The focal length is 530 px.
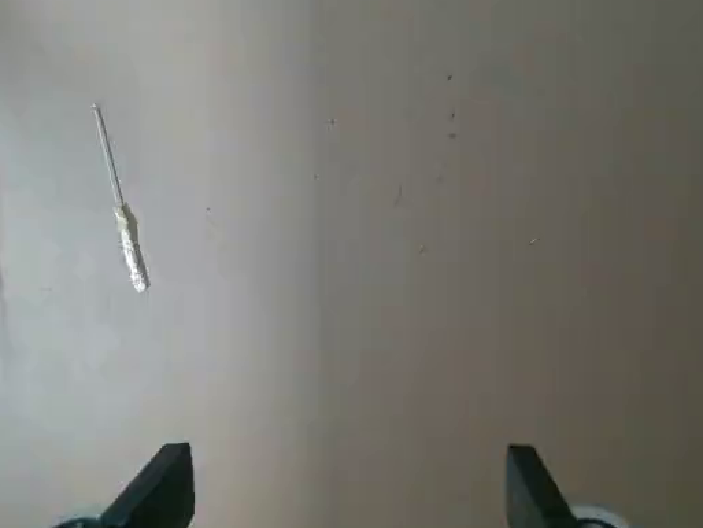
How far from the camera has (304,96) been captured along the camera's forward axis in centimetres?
52.4

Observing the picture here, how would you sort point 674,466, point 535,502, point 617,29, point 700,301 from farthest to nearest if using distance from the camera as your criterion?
point 674,466, point 700,301, point 617,29, point 535,502

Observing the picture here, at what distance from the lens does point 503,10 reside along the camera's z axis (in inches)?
19.34

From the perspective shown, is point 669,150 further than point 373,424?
No

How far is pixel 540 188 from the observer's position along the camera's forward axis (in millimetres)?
517

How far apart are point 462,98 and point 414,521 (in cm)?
46.4

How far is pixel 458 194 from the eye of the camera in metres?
0.53

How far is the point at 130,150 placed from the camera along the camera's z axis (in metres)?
0.55

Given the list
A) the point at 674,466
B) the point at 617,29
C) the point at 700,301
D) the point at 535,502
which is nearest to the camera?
the point at 535,502

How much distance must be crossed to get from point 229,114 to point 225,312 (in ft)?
0.67

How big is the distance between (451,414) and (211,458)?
274 millimetres

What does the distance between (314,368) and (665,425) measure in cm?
38.3

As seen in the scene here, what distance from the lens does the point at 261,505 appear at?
24.09 inches

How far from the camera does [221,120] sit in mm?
536

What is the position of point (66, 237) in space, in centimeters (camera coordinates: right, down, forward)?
(-30.0, -2.7, 57.6)

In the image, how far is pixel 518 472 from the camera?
0.12 m

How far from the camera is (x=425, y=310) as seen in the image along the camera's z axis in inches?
21.71

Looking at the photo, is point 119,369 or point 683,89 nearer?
point 683,89

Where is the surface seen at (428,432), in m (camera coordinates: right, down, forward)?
(0.084, 0.185, 0.576)

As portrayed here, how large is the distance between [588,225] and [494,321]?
0.446 ft

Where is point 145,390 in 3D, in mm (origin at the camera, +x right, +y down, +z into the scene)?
(-227, 140, 599)

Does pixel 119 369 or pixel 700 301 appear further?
pixel 119 369

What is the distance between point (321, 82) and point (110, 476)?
0.50m
